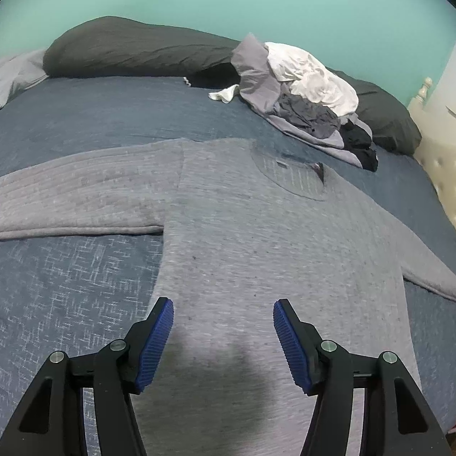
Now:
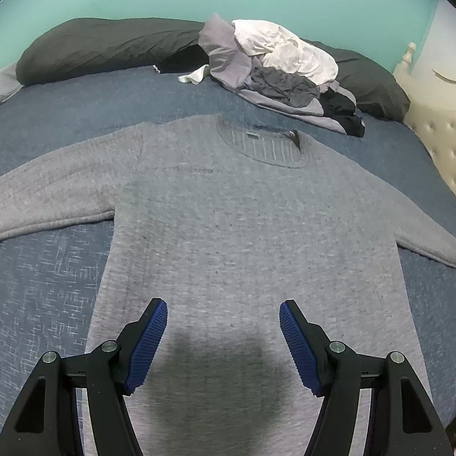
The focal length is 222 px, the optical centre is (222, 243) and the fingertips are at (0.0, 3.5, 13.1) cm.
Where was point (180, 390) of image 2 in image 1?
[218, 402]
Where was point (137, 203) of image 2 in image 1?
[186, 223]
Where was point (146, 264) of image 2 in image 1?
[194, 284]
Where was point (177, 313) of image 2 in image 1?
[219, 331]
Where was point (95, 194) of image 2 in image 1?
[137, 206]
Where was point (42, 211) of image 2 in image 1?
[76, 215]
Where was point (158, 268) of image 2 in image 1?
[204, 288]
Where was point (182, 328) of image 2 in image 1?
[223, 346]
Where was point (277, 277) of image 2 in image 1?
[305, 303]
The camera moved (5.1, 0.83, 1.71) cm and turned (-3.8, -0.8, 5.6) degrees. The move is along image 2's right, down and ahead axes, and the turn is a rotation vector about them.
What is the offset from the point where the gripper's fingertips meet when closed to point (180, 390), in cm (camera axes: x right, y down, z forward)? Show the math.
Same point in image 1: (218, 402)
Lens distortion: too large to triangulate
Estimated depth ≈ 16.4 cm
Right of the camera ≈ -3.8 cm
Down from the camera ≈ 13.3 cm
From the fingertips = (right, down, depth) − fingertips = (-3.8, 13.3, 16.4) − (0.0, 3.5, 13.1) = (-3.8, 9.8, 3.3) cm
Would closing now pinch that exact spot? no
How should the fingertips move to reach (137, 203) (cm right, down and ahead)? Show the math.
Same point in image 1: (186, 223)
Lens distortion: too large to triangulate
Estimated depth ≈ 22.0 cm
Right of the camera ≈ -9.0 cm
Down from the camera ≈ -4.2 cm
From the fingertips = (right, down, depth) − fingertips = (-9.0, -4.2, 22.0) − (0.0, 3.5, 13.1) = (-9.0, -7.7, 8.9) cm
Would closing now pinch that exact spot? no
